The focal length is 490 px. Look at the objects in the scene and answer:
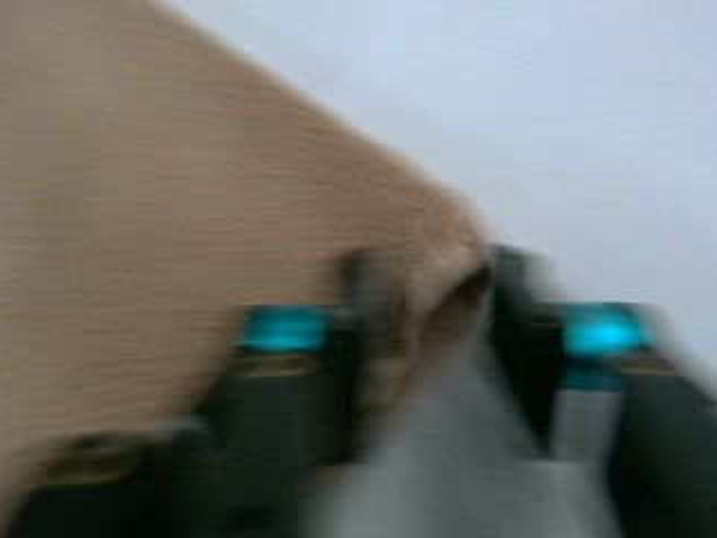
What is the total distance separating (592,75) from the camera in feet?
0.436

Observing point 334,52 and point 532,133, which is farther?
point 334,52

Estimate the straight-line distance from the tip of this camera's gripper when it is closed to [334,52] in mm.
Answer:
97

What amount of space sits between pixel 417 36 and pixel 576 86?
5.4 cm

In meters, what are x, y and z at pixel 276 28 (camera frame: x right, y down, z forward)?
(-0.030, -0.088, 0.178)

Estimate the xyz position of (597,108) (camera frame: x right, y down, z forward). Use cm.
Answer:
(6.4, -4.3, 12.8)

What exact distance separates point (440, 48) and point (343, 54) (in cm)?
3.2

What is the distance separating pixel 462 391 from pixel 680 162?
0.079 m

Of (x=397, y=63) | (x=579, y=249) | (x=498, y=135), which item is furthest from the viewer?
(x=397, y=63)

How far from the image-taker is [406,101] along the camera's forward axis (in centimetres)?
14.6

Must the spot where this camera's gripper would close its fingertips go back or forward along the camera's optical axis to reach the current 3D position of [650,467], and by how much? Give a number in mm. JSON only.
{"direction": "back", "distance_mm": 61}

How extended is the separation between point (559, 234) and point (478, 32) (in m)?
0.076

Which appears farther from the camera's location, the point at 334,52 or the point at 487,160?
the point at 334,52

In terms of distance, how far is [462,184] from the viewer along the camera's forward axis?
4.90 inches

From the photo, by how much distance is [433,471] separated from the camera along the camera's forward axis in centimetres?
10.0

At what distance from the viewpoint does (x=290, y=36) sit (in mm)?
174

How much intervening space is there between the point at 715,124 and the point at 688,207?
2.6 centimetres

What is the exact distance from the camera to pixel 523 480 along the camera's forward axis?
0.303 feet

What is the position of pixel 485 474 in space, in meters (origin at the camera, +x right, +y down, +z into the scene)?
(0.026, 0.042, 0.098)

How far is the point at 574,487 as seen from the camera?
3.35 inches

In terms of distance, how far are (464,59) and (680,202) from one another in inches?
2.94

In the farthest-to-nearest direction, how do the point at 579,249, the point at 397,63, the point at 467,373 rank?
the point at 397,63 > the point at 579,249 > the point at 467,373

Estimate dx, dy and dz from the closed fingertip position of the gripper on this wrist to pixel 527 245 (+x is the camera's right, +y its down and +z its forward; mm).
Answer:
(26, -12, 1)

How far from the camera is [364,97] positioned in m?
0.152

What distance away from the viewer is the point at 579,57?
13.7 cm
